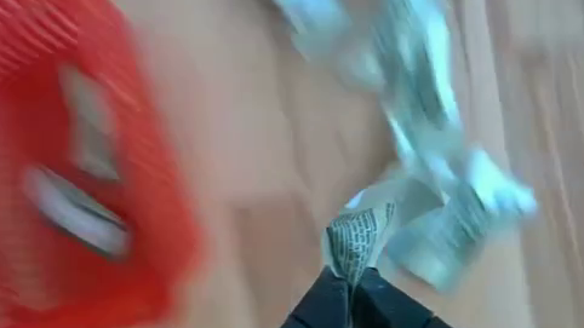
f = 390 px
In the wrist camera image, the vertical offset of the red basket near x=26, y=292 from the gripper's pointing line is 4.8 cm down.
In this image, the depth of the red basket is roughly 19.2 cm.
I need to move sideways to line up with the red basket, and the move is 15.5 cm left.
